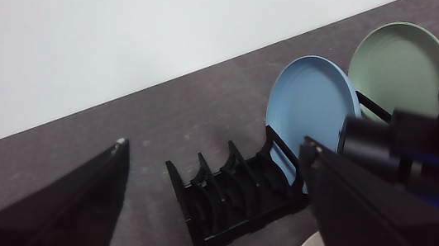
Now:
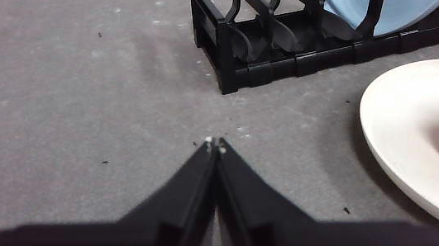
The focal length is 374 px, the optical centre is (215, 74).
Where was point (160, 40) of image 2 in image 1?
[149, 194]
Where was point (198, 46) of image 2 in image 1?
[177, 200]
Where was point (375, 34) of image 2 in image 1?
[303, 192]
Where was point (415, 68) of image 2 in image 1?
hidden
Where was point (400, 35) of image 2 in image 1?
hidden
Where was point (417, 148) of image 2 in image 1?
out of view
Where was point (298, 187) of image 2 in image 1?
out of view
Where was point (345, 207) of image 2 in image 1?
out of view
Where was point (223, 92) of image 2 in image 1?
out of view
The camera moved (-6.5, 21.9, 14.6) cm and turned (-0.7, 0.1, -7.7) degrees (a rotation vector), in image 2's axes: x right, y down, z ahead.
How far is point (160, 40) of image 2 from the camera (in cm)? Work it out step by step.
In image 1: (149, 194)
Lens distortion: small
With the camera's turn undone = (149, 194) rotated by (0.7, -0.1, 7.7) degrees = (133, 179)
Shift in y = 179 - 40 = 139 px
Pixels from centre = 179 - 74 = 105 px
Depth = (focal length * move down - pixels from centre * move ahead) / shift = (374 * 21.9 - 105 * 14.6) / 139 = (8190.6 - 1533) / 139 = 6657.6 / 139 = 47.9 cm
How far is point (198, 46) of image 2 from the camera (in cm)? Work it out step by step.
In image 1: (177, 200)
Lens distortion: small
With the camera's turn undone = (177, 200) rotated by (0.7, -0.1, 7.7) degrees = (160, 189)
Shift in y = 189 - 46 = 143 px
Pixels from centre = 189 - 74 = 115 px
Depth = (focal length * move down - pixels from centre * move ahead) / shift = (374 * 21.9 - 115 * 14.6) / 143 = (8190.6 - 1679) / 143 = 6511.6 / 143 = 45.5 cm
